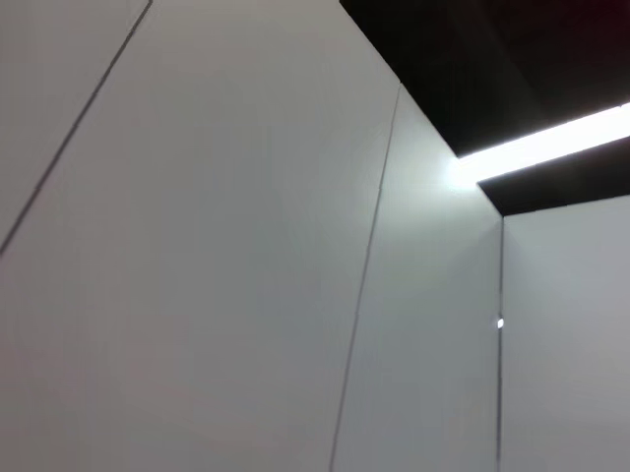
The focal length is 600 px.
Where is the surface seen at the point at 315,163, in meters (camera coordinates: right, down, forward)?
(0.009, -0.094, 0.748)

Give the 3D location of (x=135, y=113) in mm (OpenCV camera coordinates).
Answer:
(-155, -113, 541)

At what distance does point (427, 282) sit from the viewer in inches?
37.04

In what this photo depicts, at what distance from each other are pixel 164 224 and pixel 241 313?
0.123 meters

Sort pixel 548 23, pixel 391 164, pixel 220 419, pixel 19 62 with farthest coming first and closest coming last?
pixel 548 23
pixel 391 164
pixel 220 419
pixel 19 62

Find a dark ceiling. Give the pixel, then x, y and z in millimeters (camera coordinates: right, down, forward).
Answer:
(491, 60), at (859, -839, 2838)

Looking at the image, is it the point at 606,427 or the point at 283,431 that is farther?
the point at 606,427

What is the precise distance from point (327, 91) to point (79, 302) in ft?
1.499

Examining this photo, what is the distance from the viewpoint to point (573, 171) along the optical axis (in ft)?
10.279

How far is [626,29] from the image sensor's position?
98.96 inches

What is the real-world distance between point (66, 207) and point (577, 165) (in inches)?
121.08

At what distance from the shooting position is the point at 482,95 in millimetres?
3021

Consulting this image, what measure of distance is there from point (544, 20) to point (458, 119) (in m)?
0.706

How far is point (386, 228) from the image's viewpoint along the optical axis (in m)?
0.863

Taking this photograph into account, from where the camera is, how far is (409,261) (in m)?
0.906

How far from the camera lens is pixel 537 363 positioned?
106.0 cm

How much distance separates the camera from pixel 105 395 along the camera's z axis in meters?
0.473

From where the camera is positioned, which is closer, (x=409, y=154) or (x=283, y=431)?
(x=283, y=431)
